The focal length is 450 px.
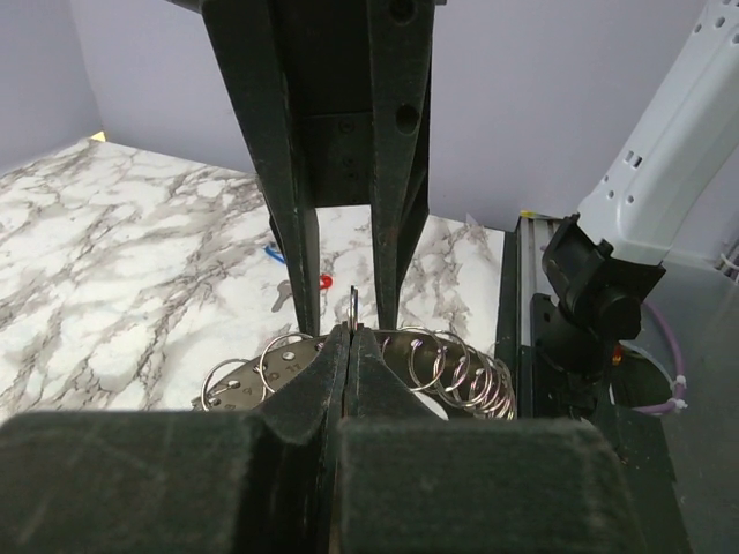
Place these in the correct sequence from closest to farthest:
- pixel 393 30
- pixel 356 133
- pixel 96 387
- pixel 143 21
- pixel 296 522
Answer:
1. pixel 296 522
2. pixel 393 30
3. pixel 356 133
4. pixel 96 387
5. pixel 143 21

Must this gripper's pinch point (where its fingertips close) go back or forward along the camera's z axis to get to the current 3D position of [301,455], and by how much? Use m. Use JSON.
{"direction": "back", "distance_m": 0.104}

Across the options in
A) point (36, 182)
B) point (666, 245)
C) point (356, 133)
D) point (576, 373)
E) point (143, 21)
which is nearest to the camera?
point (356, 133)

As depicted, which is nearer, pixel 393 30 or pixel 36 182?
pixel 393 30

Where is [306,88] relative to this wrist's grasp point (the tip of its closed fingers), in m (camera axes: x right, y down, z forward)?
(-0.018, -0.091, 0.020)

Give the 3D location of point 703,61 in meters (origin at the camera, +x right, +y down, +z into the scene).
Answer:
(0.208, -0.139, 0.281)

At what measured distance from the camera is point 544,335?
45.8 centimetres

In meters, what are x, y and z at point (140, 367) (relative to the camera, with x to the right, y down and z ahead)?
(-0.206, 0.075, 0.397)

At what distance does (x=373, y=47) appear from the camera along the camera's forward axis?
14.4 cm

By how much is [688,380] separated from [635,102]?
1.161ft

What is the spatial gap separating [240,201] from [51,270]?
25.1 centimetres

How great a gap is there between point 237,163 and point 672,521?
29.12 inches

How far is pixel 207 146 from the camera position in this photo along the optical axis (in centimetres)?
76.8

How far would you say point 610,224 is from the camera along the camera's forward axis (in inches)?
13.45

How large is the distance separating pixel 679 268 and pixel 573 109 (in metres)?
0.269

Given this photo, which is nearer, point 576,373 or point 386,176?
point 386,176

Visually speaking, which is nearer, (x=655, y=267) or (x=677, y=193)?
(x=677, y=193)

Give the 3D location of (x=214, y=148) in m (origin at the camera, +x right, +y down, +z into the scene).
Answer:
(-0.270, -0.229, 0.767)

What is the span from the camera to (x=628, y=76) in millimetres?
563

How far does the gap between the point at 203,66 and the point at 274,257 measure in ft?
1.185

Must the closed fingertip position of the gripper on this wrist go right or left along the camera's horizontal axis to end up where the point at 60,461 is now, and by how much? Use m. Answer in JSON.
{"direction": "left", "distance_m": 0.016}

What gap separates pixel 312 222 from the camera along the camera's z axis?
18.5cm

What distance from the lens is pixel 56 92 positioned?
2.309 ft

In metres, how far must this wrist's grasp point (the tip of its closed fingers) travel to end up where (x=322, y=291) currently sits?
0.363

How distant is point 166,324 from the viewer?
0.442 meters

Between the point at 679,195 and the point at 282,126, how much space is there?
0.976ft

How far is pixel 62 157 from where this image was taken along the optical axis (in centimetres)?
69.7
